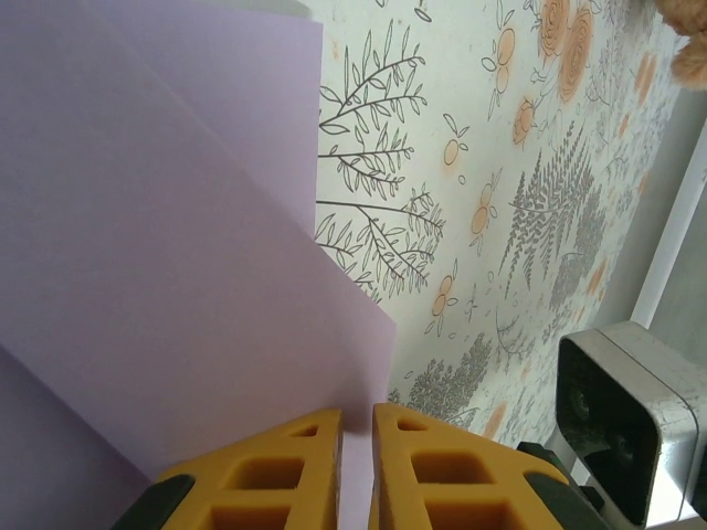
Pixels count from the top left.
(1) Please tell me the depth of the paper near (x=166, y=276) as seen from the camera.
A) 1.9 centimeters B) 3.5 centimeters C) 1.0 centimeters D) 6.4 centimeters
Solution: D
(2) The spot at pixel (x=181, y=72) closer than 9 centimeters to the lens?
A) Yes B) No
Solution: A
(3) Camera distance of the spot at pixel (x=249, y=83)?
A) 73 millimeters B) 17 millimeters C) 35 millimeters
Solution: A
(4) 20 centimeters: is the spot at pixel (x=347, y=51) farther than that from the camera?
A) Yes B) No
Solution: B
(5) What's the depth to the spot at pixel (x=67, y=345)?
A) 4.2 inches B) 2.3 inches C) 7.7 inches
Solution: B
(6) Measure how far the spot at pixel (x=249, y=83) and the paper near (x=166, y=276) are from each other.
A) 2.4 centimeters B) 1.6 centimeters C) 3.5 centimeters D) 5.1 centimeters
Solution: C
